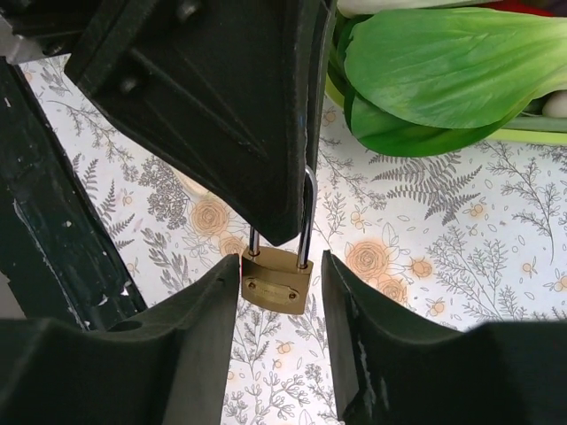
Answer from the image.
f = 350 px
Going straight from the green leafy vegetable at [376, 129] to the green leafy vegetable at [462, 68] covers six centimetres.
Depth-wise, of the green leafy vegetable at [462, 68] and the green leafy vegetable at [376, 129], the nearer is the green leafy vegetable at [462, 68].
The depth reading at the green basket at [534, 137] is twenty-seven centimetres.
